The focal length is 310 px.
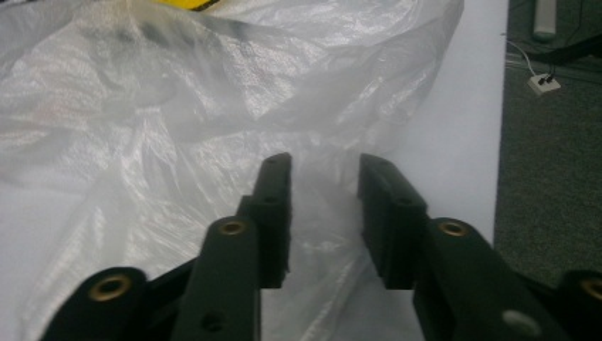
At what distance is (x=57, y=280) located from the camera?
120 mm

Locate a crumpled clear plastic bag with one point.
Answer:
(213, 91)

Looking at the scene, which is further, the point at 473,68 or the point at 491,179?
the point at 473,68

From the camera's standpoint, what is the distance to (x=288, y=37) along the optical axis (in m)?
0.176

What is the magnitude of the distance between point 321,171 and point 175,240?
0.222 ft

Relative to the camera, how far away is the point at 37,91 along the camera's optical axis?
0.180 m

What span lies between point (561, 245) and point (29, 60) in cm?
108.3

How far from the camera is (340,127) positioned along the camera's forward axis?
148 mm

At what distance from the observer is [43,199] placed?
150 mm

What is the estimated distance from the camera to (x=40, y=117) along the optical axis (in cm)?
17.0

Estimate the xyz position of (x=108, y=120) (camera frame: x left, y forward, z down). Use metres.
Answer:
(0.106, 0.169, -0.028)

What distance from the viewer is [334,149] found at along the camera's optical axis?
14.0cm

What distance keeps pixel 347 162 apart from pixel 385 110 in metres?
0.037

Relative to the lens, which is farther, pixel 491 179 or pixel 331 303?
pixel 491 179

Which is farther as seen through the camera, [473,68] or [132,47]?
[132,47]

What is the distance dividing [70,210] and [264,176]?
0.373 feet

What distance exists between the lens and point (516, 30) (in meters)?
1.224

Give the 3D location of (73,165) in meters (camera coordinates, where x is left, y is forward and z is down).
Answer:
(0.117, 0.157, -0.002)
